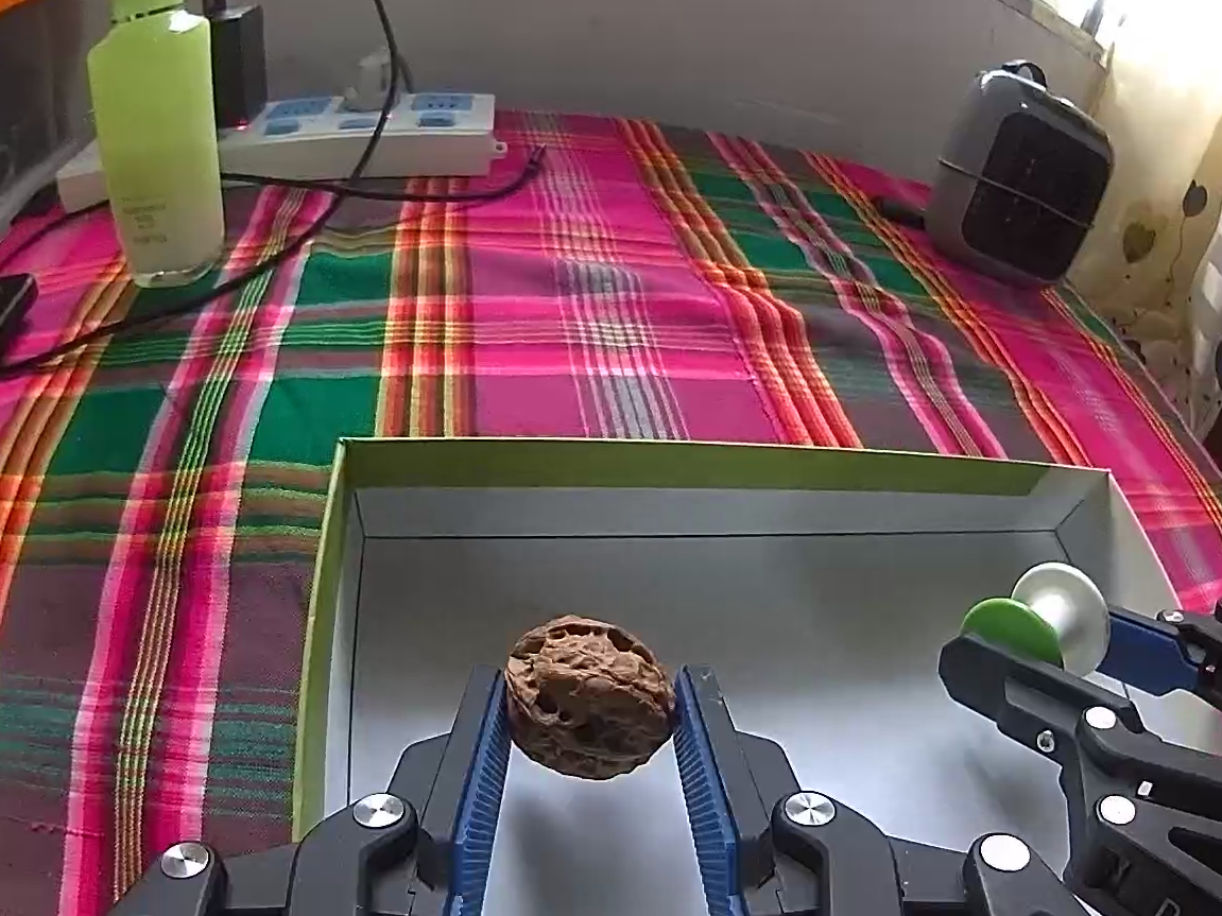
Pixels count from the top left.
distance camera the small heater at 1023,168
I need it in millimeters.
281 millimeters.
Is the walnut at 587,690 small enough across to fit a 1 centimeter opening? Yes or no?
No.
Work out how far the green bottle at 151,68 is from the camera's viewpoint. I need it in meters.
0.147 meters.
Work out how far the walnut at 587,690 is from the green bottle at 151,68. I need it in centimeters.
24.2 centimeters.
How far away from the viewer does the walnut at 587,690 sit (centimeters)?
10.3 centimeters.
